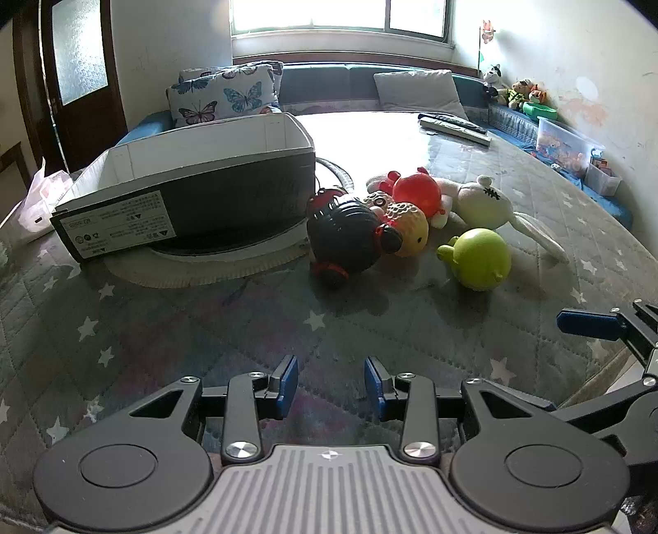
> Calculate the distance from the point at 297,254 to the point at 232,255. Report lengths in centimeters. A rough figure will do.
Estimated: 6 centimetres.
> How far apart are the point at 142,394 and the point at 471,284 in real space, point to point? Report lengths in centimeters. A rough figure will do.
approx 24 centimetres
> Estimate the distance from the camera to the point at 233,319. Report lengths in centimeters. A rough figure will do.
The camera is 21 centimetres from the point at 233,319.
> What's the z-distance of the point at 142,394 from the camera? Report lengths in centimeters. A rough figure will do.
Around 16 centimetres.
